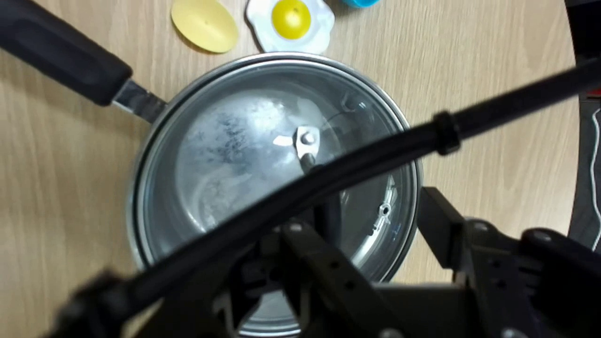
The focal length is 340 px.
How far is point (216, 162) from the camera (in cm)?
27.5
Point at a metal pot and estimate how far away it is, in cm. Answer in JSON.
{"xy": [282, 107], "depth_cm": 27.4}
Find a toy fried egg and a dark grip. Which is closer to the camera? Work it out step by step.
Toy fried egg: pixel (293, 22), depth ~ 26.8 cm
Dark grip: pixel (40, 39), depth ~ 13.5 cm
Depths: 13.5 < 26.8
Closer to the camera: dark grip
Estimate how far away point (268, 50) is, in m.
0.27
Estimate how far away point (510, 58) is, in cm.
34.7
